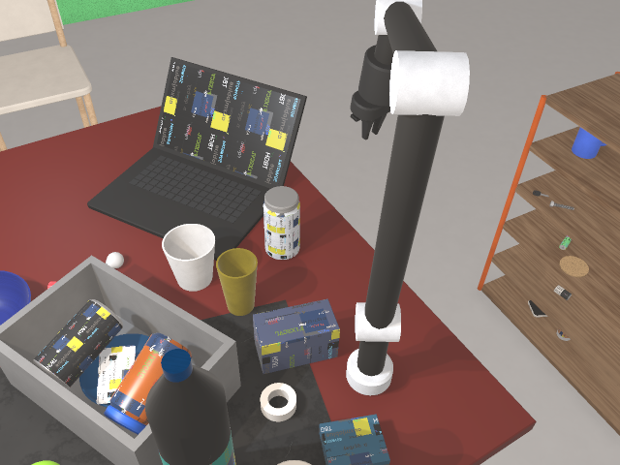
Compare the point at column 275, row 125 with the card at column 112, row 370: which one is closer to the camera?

The card at column 112, row 370.

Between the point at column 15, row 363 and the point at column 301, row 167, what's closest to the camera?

The point at column 15, row 363.

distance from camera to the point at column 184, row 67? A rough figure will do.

131 centimetres.

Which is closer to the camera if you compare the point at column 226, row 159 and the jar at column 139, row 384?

The jar at column 139, row 384.

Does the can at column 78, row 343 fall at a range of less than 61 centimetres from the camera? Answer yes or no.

No.

